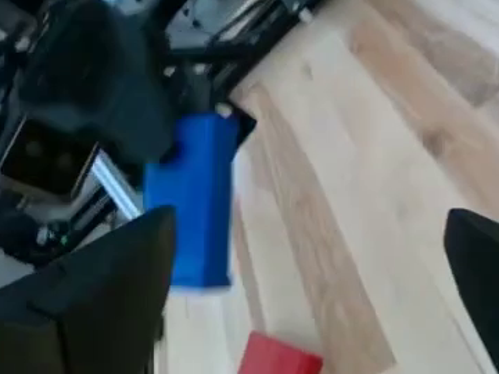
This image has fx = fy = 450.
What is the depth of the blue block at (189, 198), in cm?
16.3
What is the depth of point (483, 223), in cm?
9.5
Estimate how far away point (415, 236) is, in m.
0.299
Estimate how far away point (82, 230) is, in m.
0.694
